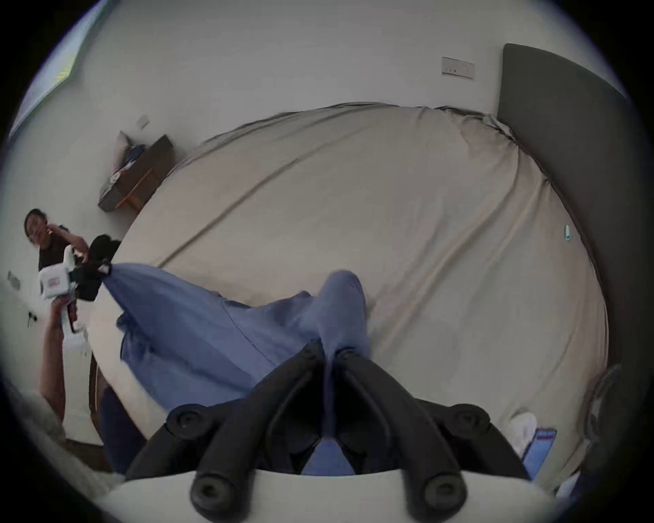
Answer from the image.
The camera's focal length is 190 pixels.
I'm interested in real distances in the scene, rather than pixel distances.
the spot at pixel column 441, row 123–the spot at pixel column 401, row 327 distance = 82.1 centimeters
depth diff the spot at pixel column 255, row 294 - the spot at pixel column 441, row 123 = -23.9 centimeters
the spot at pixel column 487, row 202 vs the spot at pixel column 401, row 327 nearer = the spot at pixel column 401, row 327
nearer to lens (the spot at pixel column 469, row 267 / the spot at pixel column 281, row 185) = the spot at pixel column 469, row 267
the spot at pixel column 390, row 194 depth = 39.2 centimeters
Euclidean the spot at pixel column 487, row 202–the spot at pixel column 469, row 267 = 20.1 centimeters
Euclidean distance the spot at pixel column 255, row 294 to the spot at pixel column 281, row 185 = 30.3 centimeters
